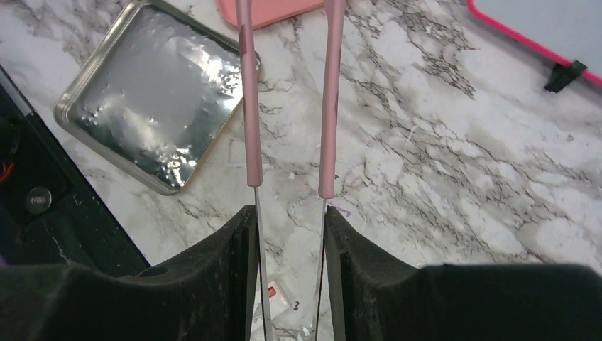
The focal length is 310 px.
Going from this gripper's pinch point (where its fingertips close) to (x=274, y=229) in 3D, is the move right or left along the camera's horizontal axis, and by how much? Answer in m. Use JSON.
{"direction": "left", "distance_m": 0.025}

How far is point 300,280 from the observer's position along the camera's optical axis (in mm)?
313

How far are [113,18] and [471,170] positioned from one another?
0.448 meters

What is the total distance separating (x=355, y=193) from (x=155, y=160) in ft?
0.725

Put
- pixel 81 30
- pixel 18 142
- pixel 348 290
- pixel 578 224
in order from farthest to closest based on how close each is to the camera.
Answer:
pixel 81 30 → pixel 18 142 → pixel 578 224 → pixel 348 290

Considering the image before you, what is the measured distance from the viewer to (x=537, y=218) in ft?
1.002

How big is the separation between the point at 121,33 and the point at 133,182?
0.595ft

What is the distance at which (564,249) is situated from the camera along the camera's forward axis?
0.300m

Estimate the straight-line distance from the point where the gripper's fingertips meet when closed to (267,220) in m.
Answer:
0.180

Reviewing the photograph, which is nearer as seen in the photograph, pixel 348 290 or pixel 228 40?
pixel 348 290

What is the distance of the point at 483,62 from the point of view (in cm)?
33.1

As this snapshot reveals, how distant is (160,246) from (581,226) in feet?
1.411

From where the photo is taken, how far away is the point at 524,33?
303mm

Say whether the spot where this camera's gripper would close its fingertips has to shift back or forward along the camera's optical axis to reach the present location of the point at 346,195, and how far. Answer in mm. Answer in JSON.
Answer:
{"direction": "forward", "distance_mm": 172}

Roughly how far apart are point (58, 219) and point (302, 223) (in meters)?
0.271

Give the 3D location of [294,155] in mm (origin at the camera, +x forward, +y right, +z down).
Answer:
(331, -9, -18)

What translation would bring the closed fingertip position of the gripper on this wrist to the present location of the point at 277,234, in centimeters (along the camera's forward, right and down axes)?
(17.2, -2.1, 4.5)

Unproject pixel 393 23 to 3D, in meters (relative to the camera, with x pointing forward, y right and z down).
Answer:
(0.344, 0.102, -0.167)

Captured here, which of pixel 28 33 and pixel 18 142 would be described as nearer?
pixel 18 142

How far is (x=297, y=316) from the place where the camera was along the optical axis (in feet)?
1.011

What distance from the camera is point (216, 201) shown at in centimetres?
33.0

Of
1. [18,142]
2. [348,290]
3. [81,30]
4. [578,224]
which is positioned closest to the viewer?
[348,290]

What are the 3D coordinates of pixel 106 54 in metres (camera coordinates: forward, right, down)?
(0.363, -0.233, -0.140)

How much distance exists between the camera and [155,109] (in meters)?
0.348

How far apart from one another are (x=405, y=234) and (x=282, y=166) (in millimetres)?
145

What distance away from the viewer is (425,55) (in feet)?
1.104
